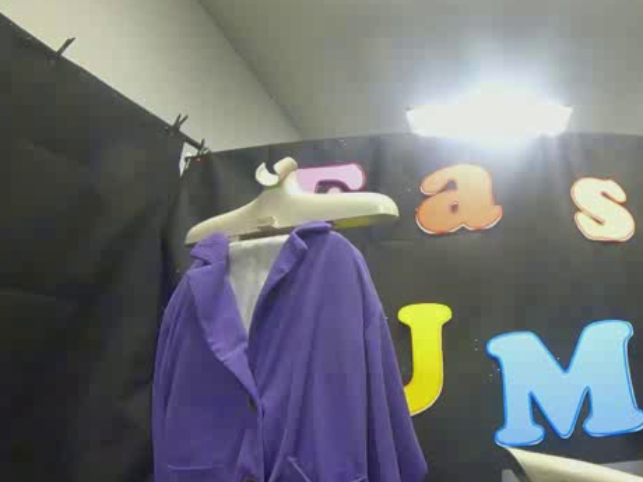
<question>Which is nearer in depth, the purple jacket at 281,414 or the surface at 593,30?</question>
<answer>Should be the purple jacket at 281,414.</answer>
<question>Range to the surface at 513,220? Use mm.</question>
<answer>1077 mm, roughly.</answer>
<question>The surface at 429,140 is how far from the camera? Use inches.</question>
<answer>I'd say 50.5 in.</answer>
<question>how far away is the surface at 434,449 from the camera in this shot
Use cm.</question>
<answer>Estimated at 86.4 cm.</answer>
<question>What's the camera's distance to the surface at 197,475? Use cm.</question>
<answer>The camera is 54.2 cm from the surface at 197,475.</answer>
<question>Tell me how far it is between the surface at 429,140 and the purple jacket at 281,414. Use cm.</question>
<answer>My estimate is 101.7 cm.</answer>
